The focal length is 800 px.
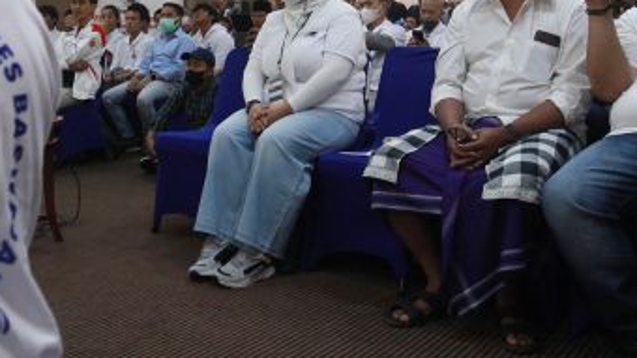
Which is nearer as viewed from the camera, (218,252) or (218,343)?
(218,343)

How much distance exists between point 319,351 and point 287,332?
162mm

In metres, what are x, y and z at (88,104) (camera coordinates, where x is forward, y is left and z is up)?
(5.22, 1.54, 0.50)

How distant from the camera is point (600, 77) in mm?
2385

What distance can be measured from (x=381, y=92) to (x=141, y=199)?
170 centimetres

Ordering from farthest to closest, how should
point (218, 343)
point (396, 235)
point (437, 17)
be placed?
point (437, 17) > point (396, 235) > point (218, 343)

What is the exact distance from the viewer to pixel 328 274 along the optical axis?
292 centimetres

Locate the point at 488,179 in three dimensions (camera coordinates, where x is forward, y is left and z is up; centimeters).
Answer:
(230, -46, 0)

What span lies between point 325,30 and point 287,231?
79 cm

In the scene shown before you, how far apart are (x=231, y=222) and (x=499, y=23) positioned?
44.1 inches

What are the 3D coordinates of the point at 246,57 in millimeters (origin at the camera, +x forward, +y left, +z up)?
(3417, 311, 522)

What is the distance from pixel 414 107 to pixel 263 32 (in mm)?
724

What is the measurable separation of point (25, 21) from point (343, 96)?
8.07ft

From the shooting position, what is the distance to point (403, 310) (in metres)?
2.43

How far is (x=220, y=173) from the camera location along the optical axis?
2915mm

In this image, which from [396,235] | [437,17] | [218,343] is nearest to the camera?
[218,343]

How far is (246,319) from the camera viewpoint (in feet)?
7.91

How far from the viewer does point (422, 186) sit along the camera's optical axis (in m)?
2.42

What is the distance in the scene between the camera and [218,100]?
3442 millimetres

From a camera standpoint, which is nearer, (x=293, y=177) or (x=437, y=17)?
(x=293, y=177)

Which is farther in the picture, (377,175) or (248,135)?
(248,135)

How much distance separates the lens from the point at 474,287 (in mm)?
2285

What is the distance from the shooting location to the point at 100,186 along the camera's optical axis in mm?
4521
